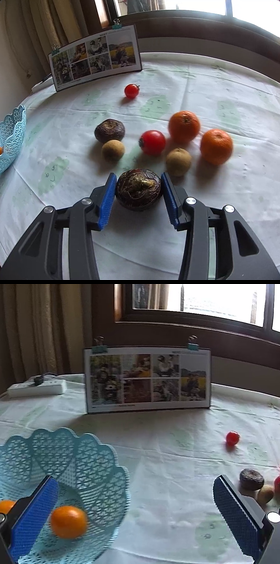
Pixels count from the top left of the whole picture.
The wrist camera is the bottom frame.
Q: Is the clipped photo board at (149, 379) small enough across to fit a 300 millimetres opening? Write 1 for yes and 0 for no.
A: 1
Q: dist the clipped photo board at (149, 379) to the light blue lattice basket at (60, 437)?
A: 236 millimetres.
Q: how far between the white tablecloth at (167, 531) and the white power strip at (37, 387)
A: 489 millimetres.
